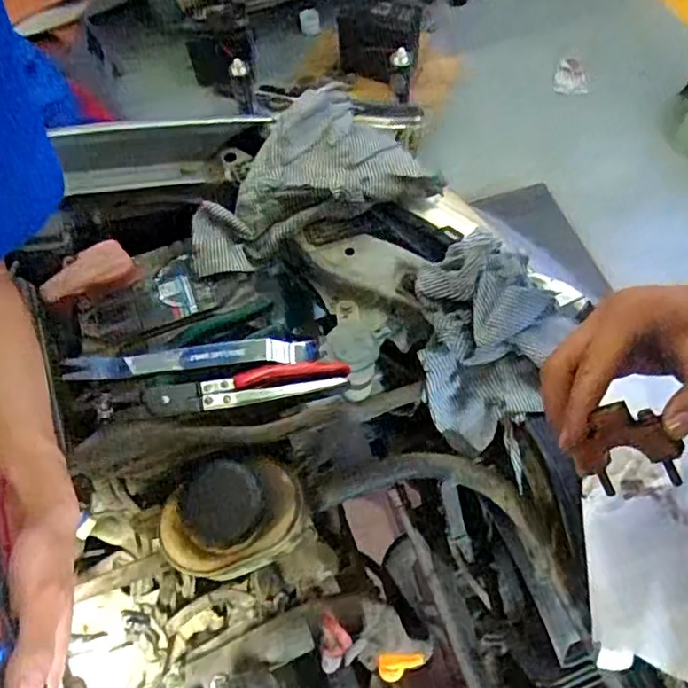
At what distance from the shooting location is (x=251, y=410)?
51.7 cm

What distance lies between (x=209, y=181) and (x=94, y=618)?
0.51m

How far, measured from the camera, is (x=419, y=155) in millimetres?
1668

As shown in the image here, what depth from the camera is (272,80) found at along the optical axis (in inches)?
73.10

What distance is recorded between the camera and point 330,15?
5.847ft

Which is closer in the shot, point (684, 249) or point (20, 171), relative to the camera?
point (20, 171)

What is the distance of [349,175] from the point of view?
2.000 ft

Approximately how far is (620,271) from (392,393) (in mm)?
1450

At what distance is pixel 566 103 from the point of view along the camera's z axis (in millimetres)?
1765

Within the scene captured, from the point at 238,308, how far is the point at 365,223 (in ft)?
0.52

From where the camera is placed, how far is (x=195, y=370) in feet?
1.75

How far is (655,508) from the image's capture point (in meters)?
0.47

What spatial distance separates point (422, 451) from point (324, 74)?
1614 millimetres

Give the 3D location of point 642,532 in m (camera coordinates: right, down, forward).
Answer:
(0.223, 0.141, 0.457)

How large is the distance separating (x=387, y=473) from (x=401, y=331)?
137 mm

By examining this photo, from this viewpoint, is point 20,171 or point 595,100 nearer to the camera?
point 20,171

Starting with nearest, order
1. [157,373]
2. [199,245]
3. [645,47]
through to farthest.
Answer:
[157,373] → [199,245] → [645,47]

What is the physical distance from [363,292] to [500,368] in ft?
0.49

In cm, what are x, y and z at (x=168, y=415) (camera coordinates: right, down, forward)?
(-14.6, 6.0, 51.1)

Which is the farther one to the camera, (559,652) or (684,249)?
(684,249)

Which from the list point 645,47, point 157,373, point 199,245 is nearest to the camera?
point 157,373

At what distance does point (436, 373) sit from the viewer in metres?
0.57

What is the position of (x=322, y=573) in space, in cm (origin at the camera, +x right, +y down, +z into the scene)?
(-2.6, 27.4, 73.3)
